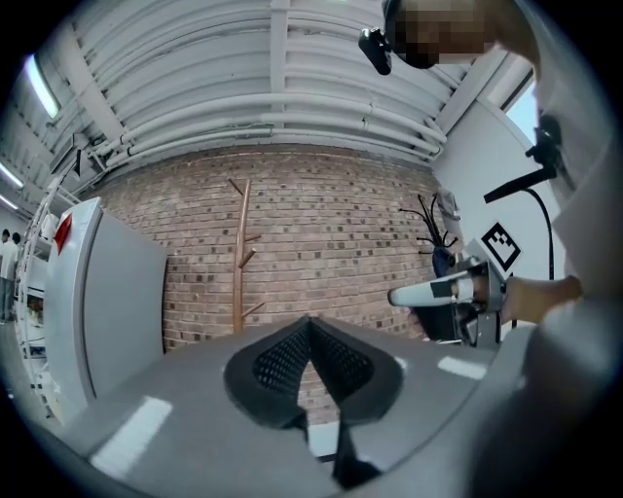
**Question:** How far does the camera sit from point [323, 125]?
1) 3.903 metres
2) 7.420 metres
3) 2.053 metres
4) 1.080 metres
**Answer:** 4)

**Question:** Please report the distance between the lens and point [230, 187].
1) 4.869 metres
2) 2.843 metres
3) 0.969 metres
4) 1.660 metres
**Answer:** 3)

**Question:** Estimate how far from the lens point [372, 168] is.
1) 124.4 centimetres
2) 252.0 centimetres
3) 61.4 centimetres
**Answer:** 1)

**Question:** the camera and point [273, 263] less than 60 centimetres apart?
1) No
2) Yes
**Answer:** 1)

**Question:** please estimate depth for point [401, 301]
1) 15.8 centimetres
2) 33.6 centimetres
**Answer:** 1)

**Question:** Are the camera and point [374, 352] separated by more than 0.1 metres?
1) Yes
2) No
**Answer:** 2)

